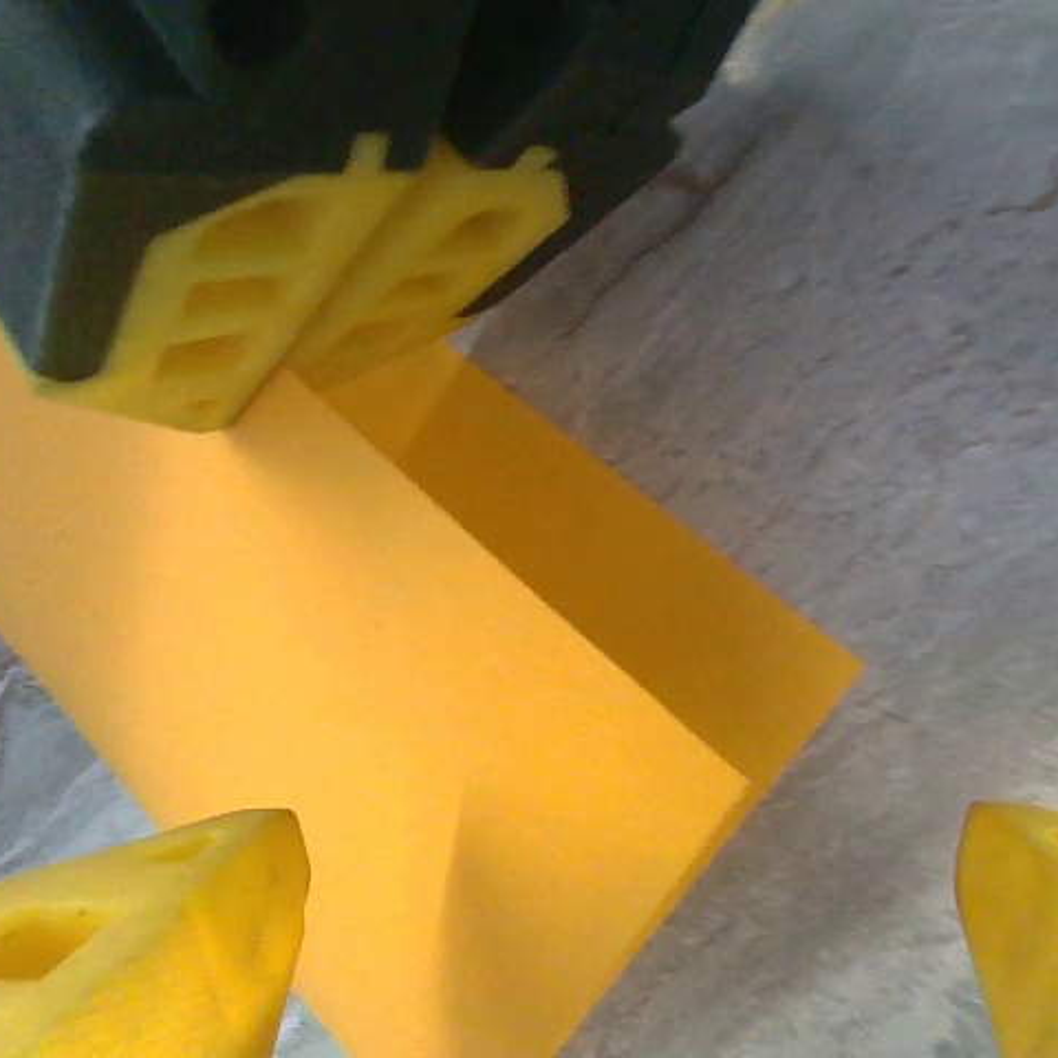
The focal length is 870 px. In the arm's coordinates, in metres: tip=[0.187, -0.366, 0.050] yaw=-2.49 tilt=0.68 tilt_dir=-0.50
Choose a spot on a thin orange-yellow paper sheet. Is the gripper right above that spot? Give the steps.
Thin orange-yellow paper sheet: pixel (512, 717)
Spot straight below the gripper: (626, 855)
Offset right in the picture: about -0.011 m
Offset up in the picture: about 0.015 m
Picture right, in the arm's axes = (cos(yaw), sin(yaw)) = (cos(-2.49), sin(-2.49)) = (-0.795, -0.606)
Picture up, in the arm's axes = (-sin(yaw), cos(yaw)) = (0.606, -0.795)
Move = offset right * picture right + offset up * picture up = -0.011 * (-0.795, -0.606) + 0.015 * (0.606, -0.795) = (0.018, -0.005) m
New position = tip + move = (0.187, -0.366) + (0.018, -0.005) = (0.205, -0.371) m
Distance to move = sqrt(0.018^2 + (-0.005)^2) = 0.019 m
Lined up (within 0.02 m)? 0.019 < 0.02, so yes
